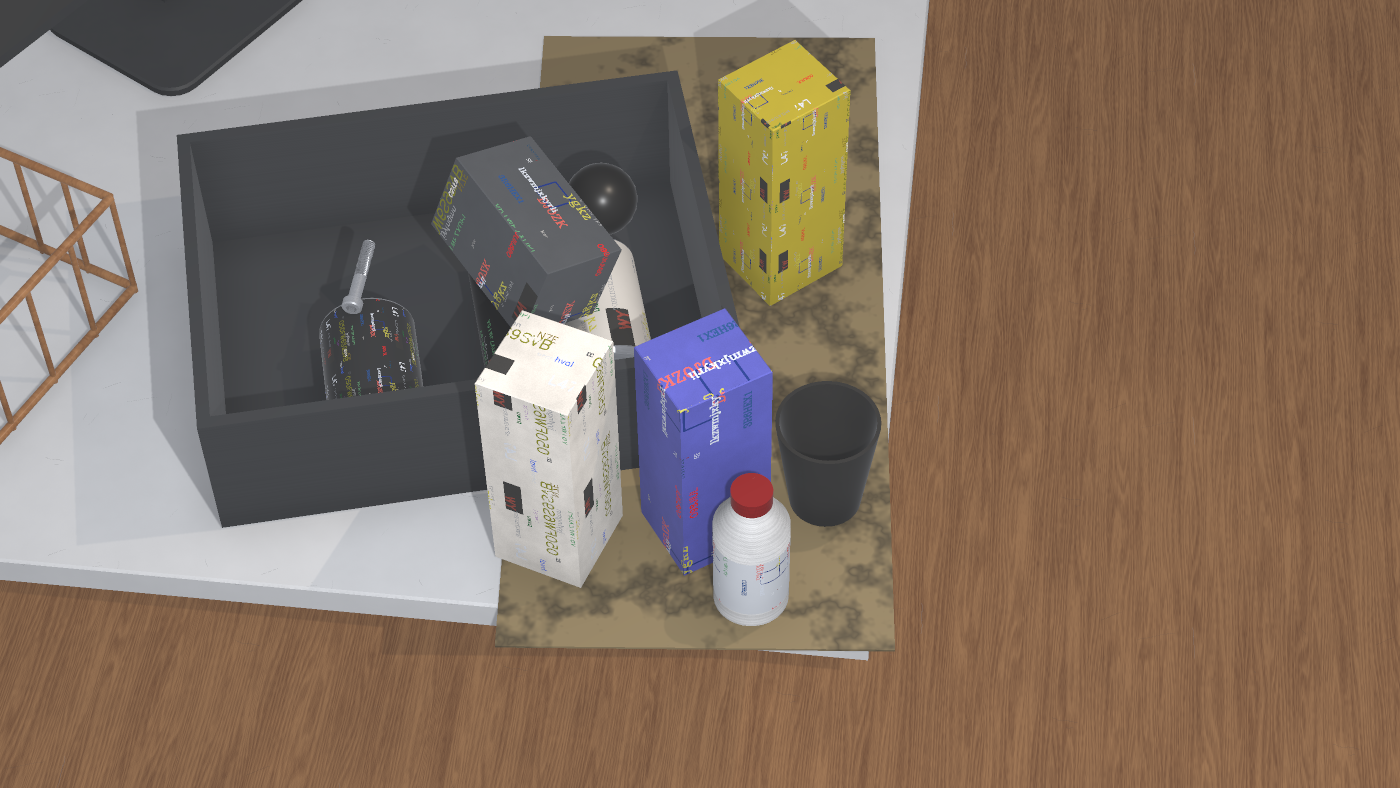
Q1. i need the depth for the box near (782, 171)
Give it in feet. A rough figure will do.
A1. 7

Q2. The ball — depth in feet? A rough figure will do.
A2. 7

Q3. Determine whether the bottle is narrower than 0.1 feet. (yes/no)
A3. no

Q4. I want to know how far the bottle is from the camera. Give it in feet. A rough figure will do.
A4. 6

